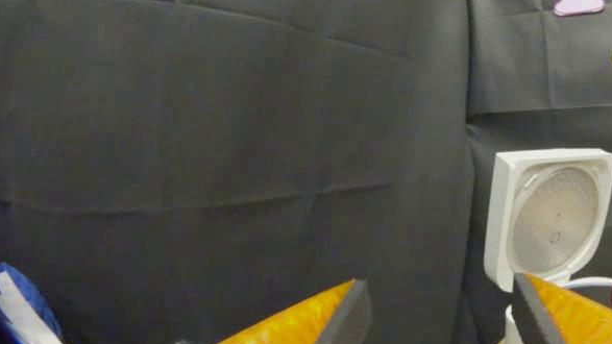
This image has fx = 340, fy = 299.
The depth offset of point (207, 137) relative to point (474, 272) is -38.0 cm.
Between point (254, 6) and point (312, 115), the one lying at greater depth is point (312, 115).
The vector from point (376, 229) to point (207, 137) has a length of 52.4 cm.
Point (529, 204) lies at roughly 40.9 cm from the camera.
